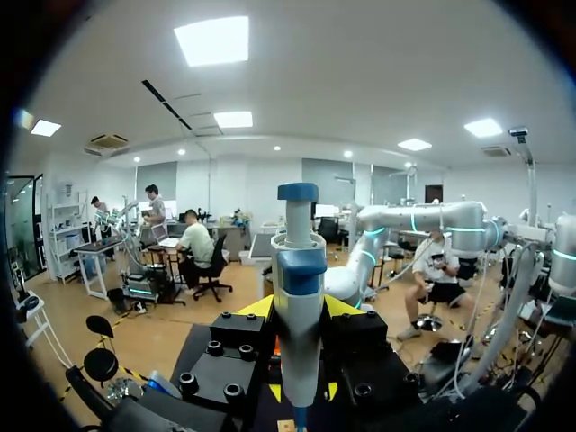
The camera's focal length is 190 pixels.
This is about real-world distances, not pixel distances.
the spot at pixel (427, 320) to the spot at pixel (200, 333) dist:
222 cm
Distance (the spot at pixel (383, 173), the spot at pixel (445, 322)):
547 cm
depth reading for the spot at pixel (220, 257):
231 cm
